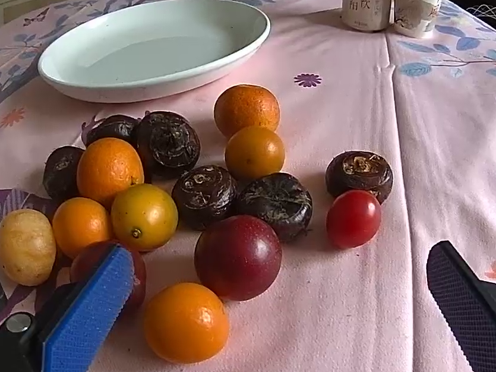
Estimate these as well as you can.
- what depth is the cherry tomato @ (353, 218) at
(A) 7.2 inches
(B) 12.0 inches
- (A) 7.2 inches
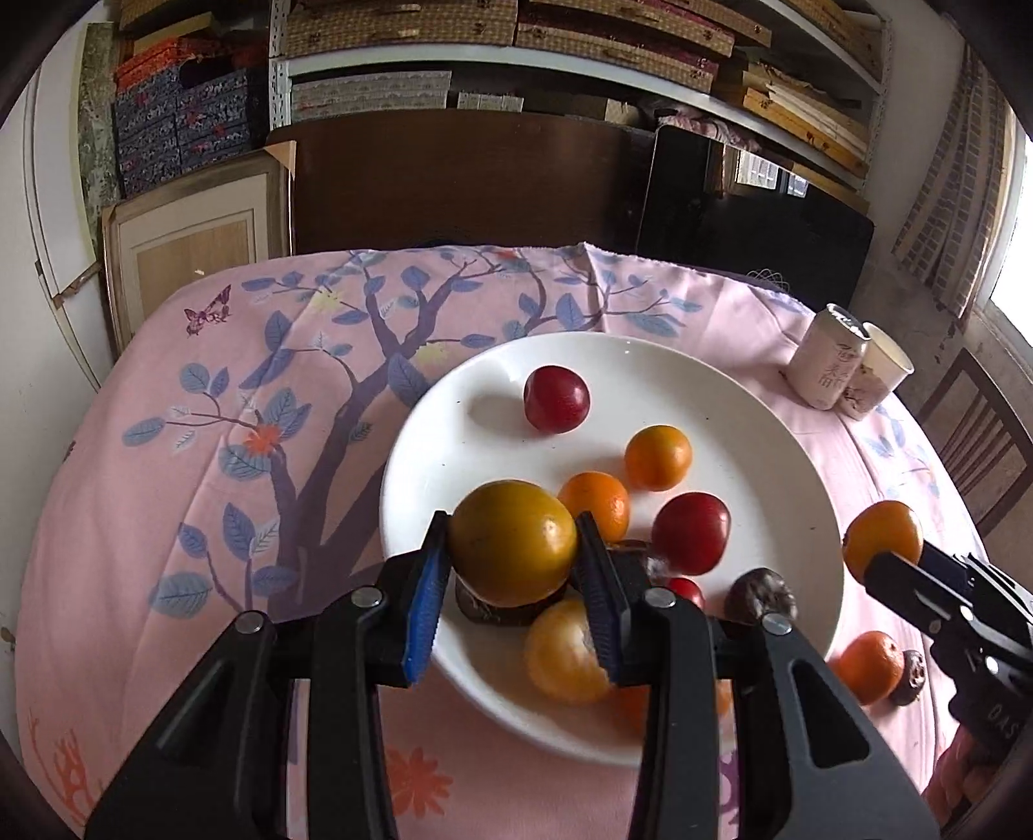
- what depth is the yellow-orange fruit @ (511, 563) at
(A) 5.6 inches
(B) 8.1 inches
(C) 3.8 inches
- (C) 3.8 inches
